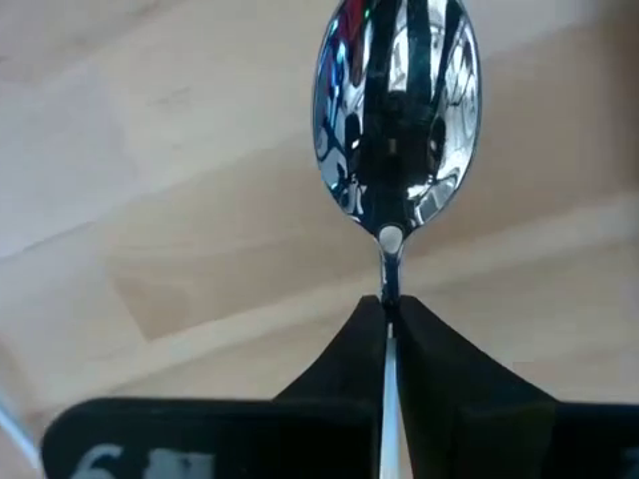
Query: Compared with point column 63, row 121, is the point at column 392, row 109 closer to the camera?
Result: Yes
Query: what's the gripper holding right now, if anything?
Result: a shiny metal spoon
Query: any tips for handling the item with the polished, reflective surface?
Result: keep a firm grip on its thin neck or handle so it doesn't twist or slip.
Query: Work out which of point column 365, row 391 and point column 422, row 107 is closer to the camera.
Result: Point column 365, row 391
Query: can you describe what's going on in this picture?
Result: a shiny metal spoon is held by its handle between two dark gripper fingers, above a light wood surface with visible planks. the bowl of the spoon points away from the gripper and reflects the surroundings. the background is a bit blurry.
